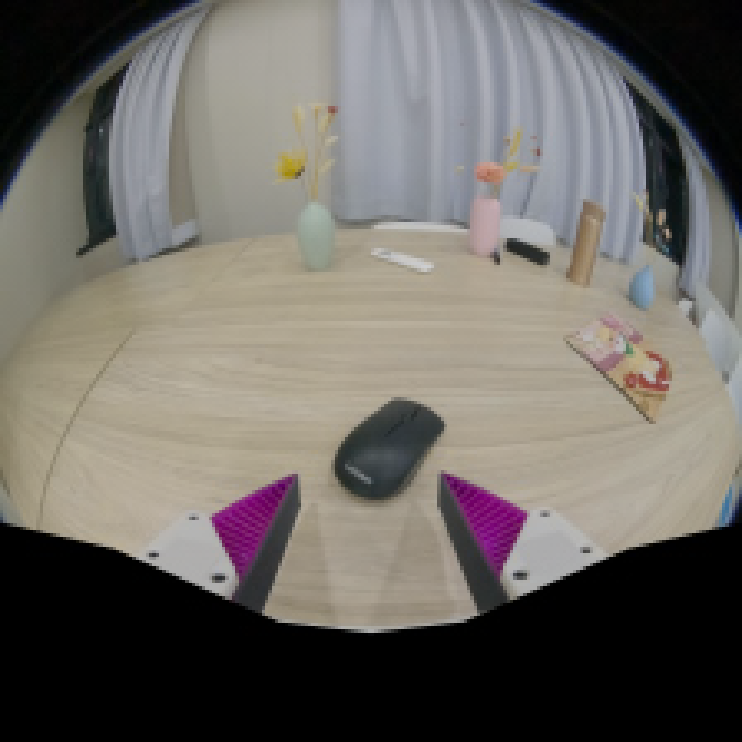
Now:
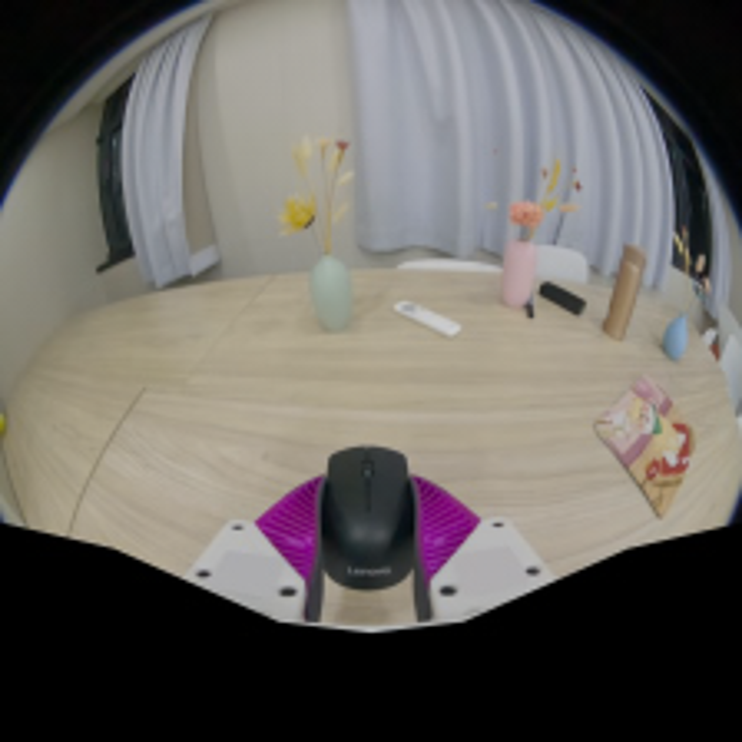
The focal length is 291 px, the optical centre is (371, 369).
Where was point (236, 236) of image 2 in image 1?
[216, 211]
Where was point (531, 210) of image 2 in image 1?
[494, 169]
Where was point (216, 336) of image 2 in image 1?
[205, 283]
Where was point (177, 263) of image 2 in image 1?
[159, 237]
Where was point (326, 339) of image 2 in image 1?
[310, 276]
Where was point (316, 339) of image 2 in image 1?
[301, 276]
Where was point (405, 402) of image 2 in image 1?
[388, 314]
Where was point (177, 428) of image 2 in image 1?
[168, 353]
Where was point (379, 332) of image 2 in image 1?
[359, 270]
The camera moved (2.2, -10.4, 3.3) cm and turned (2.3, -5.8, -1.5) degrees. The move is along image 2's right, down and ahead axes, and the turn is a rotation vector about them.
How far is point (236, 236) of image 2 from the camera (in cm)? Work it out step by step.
Same point in image 1: (216, 211)
Lens distortion: too large to triangulate
Depth ≈ 110.1 cm
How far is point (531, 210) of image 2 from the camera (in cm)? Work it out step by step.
Same point in image 1: (494, 169)
Lens distortion: too large to triangulate
Depth ≈ 39.8 cm
